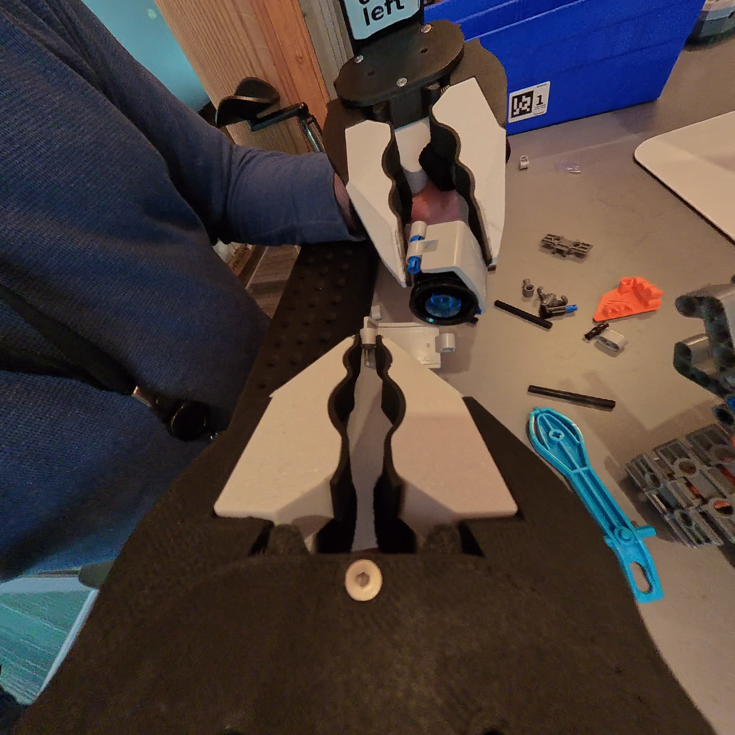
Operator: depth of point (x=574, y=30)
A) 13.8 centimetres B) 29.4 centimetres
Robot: B) 29.4 centimetres
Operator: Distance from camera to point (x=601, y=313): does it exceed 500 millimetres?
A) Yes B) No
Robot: B) No
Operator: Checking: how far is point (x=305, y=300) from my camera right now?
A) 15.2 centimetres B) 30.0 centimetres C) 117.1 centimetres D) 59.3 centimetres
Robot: B) 30.0 centimetres
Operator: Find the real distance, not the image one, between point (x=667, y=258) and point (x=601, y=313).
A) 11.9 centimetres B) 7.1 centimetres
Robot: B) 7.1 centimetres
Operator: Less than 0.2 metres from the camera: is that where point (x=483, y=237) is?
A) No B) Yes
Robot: B) Yes
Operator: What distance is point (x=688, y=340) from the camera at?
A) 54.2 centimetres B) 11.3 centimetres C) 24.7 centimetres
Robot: B) 11.3 centimetres
